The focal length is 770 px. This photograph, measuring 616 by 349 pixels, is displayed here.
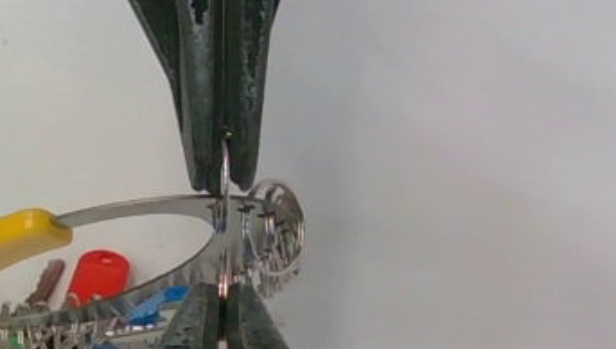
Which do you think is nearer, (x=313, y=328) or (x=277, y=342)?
(x=277, y=342)

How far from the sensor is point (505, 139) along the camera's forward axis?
1.544 feet

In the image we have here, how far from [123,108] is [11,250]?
20.3cm

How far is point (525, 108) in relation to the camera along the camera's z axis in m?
0.488

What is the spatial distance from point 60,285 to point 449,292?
0.201 meters

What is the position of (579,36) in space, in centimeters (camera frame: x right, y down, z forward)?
(17.8, -9.0, 53.8)

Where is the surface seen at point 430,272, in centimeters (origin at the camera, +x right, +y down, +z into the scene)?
(6.2, 5.1, 40.8)

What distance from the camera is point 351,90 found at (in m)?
0.431

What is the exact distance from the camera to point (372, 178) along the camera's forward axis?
414 millimetres

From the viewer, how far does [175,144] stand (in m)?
0.369

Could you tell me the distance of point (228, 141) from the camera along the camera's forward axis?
158mm

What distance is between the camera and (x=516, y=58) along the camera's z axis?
19.75 inches

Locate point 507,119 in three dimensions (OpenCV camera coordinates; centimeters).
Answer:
(11.7, -3.2, 47.7)

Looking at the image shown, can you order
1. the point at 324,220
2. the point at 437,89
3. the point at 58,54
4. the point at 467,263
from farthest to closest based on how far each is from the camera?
the point at 437,89, the point at 467,263, the point at 324,220, the point at 58,54

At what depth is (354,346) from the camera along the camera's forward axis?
1.219ft

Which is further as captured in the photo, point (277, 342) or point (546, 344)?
point (546, 344)

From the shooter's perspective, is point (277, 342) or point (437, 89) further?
point (437, 89)

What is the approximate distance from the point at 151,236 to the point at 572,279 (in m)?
0.247

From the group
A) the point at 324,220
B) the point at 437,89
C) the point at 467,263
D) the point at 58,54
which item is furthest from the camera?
the point at 437,89

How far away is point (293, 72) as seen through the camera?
0.417m

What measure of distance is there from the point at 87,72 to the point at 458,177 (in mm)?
211

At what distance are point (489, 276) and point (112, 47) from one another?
23.1cm

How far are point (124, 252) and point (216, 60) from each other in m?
0.201
